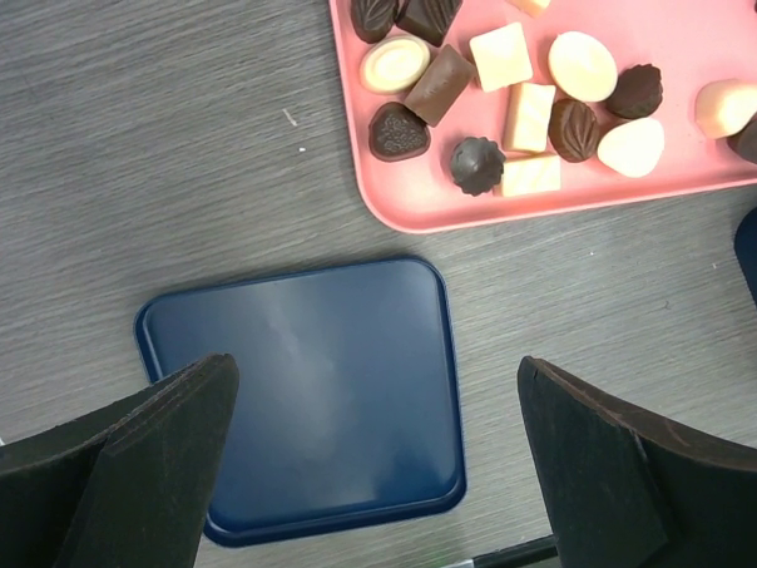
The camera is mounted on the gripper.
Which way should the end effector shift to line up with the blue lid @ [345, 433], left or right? left
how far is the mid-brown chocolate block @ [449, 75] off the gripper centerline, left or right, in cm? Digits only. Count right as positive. +3.6
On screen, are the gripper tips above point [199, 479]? yes
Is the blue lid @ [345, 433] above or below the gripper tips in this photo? below
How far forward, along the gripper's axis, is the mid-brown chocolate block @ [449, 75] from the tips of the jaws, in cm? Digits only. 16.3
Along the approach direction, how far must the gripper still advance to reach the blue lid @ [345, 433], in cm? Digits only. 6.2
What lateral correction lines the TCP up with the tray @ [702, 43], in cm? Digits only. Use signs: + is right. +17.7
